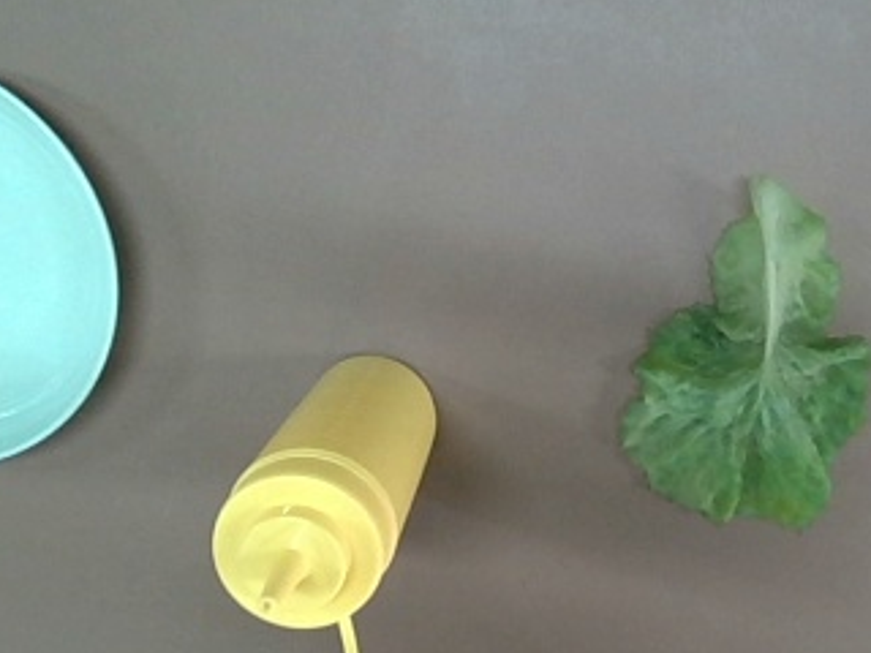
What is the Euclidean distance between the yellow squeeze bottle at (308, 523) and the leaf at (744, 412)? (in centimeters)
Roughly 23.0 cm in a straight line.
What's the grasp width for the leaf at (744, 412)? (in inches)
It measures about 4.2 in.
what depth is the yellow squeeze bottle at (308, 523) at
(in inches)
The camera is 14.4 in from the yellow squeeze bottle at (308, 523).
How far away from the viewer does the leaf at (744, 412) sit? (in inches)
Its depth is about 20.2 in.
